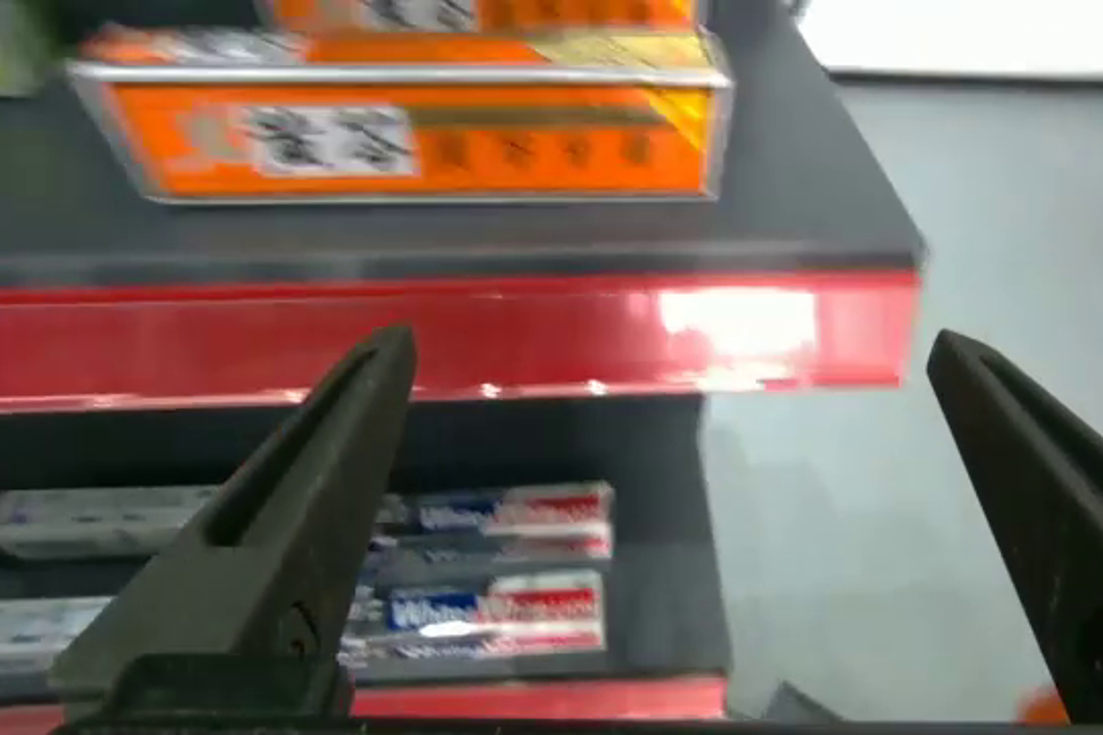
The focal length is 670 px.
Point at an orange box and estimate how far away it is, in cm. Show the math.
Position in the image: (250, 119)
Edges: (94, 116), (727, 118)
Size in the image = sqrt((727 - 94)^2 + (118 - 116)^2) = 633 px
Real size ≈ 20.0 cm
Distance = focal length * real size / size in the image = 670 * 20.0 / 633 = 21.2 cm
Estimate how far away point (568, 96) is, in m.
0.21
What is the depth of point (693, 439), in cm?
65.7
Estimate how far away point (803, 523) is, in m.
1.23
